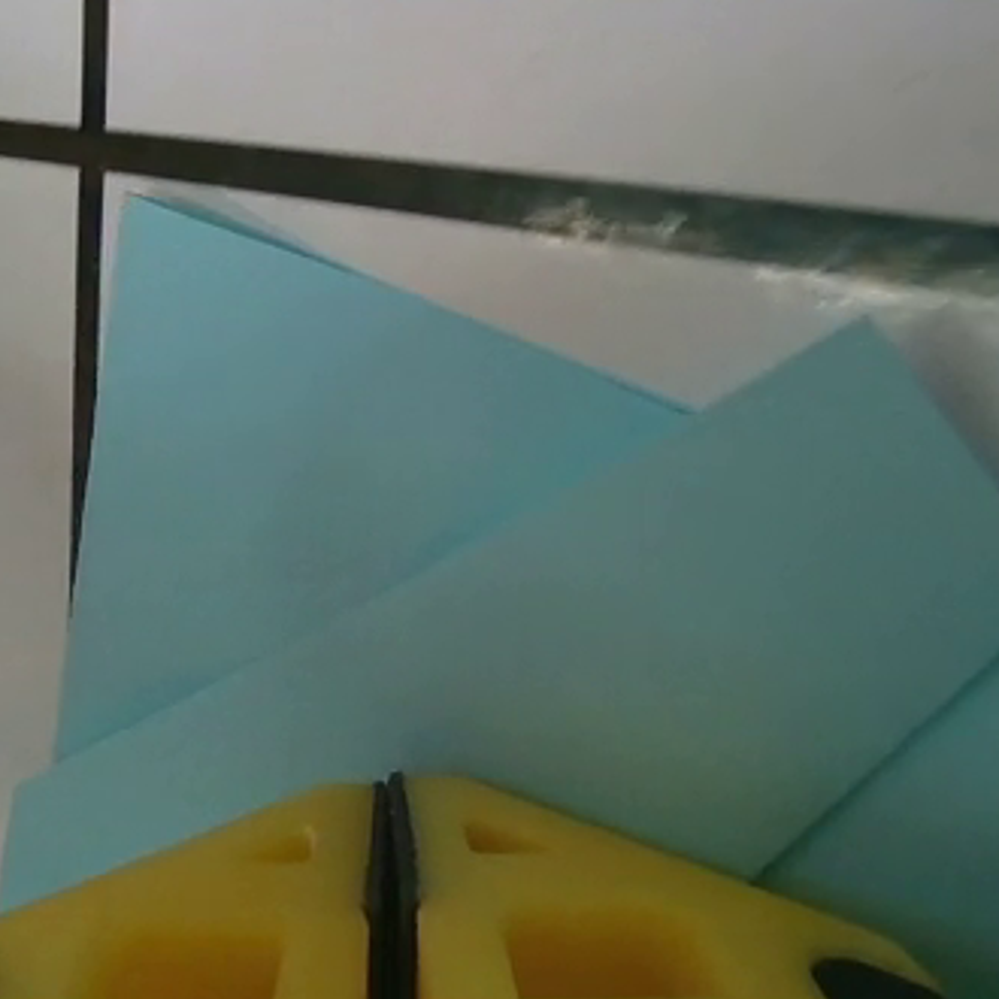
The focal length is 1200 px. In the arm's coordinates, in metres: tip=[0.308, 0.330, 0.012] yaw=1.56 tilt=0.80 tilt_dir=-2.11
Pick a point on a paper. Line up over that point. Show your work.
Paper: pixel (619, 603)
Spot straight below the gripper: (420, 832)
Offset right in the picture ≈ 0.019 m
Offset up in the picture ≈ 0.021 m
Picture right, in the arm's axes = (cos(yaw), sin(yaw)) = (cos(1.56), sin(1.56)) = (0.011, 1.000)
Picture up, in the arm's axes = (-sin(yaw), cos(yaw)) = (-1.000, 0.011)
Move = offset right × picture right + offset up × picture up = 0.019 × (0.011, 1.000) + 0.021 × (-1.000, 0.011) = (-0.021, 0.019) m
Goal = tip + move = (0.308, 0.330) + (-0.021, 0.019) = (0.287, 0.349) m
Distance to move = √((-0.021)² + 0.019²) = 0.028 m
Lined up to begin with (within 0.02 m)? 0.028 ≥ 0.02, so no
